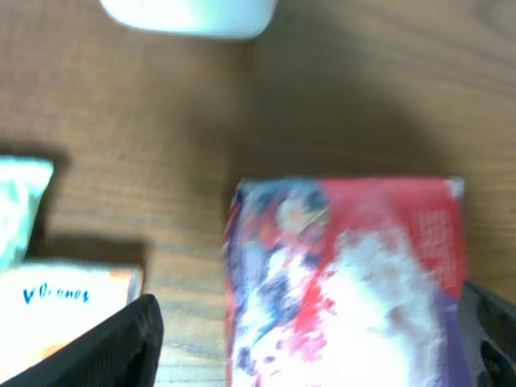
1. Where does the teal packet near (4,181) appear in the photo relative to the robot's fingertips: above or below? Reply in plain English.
In the photo, the teal packet near (4,181) is above the robot's fingertips.
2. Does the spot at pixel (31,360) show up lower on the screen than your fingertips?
Yes.
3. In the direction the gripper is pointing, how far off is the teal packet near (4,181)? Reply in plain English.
The forward distance from the fingertips along the tool axis to the teal packet near (4,181) is 67 millimetres.
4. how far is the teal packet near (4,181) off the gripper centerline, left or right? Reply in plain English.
Seen from the wrist camera, the teal packet near (4,181) is offset from the fingertips by 131 millimetres to the left.
